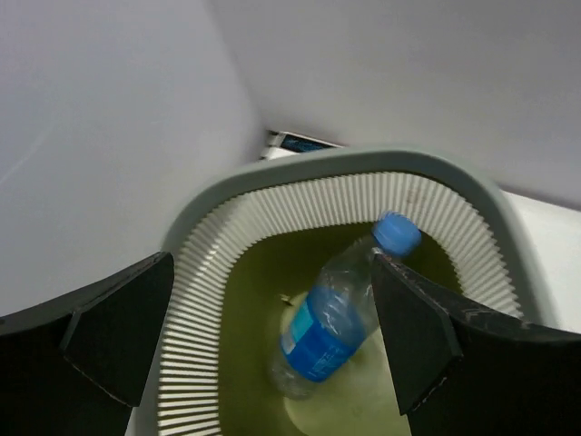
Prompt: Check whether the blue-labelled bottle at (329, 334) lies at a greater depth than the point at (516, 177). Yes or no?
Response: No.

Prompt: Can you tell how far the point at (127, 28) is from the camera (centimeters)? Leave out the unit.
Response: 38.3

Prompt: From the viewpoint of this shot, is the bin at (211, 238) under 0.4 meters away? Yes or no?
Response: Yes.

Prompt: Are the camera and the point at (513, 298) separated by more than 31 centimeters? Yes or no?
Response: No.

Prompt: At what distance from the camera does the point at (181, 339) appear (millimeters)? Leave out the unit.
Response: 285

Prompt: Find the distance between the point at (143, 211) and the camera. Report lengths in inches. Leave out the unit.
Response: 19.2

